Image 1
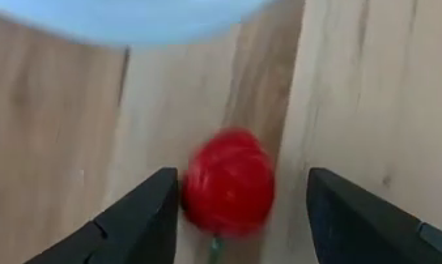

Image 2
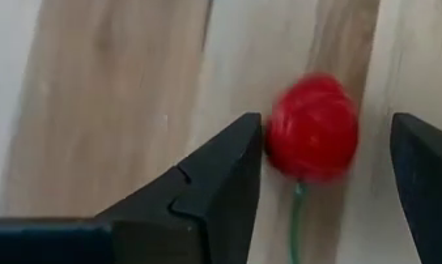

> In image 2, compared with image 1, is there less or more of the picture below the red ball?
More
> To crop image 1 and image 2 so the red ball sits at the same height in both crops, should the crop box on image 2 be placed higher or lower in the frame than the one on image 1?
Higher
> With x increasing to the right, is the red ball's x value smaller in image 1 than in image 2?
Yes
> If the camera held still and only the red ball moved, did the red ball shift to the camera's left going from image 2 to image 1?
Yes
